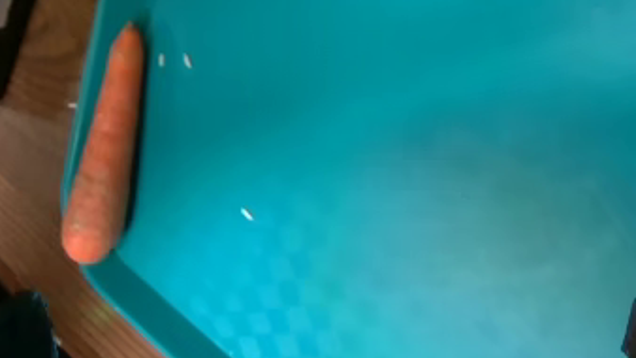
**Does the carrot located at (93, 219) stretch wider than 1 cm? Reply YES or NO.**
YES

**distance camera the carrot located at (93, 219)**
30.7 cm

